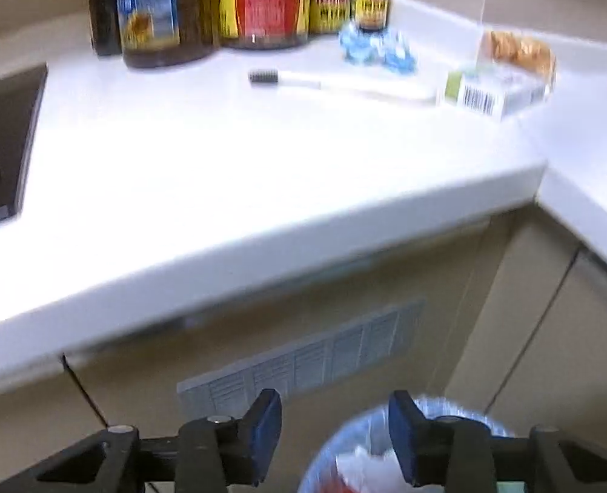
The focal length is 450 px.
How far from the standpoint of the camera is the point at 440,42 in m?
0.541

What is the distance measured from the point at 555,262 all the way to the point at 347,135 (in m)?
0.219

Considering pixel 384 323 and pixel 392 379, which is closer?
pixel 384 323

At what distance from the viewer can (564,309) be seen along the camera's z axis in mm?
366

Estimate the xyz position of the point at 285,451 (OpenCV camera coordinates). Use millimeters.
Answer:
(-22, 224, 462)

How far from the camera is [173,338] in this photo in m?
0.285

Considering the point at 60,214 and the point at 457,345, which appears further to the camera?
the point at 457,345

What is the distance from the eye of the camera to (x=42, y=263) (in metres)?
0.221

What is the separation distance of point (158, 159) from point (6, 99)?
30.3cm

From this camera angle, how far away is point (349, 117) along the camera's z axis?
0.362m

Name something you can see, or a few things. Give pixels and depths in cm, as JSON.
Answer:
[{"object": "white countertop", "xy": [240, 149], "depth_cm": 31.6}, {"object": "crumpled blue plastic wrapper", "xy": [377, 49], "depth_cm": 46.9}, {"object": "lined bin", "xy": [349, 488], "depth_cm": 37.5}]

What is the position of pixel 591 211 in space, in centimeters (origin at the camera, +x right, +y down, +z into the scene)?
(21.6, -3.1, 29.1)

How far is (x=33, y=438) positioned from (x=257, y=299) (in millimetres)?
205

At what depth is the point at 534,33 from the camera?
51.6 cm

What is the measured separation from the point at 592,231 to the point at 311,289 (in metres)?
0.220

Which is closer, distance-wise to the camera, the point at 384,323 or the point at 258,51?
the point at 384,323

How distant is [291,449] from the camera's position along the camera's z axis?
463 mm

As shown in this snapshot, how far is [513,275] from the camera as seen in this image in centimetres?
42.2
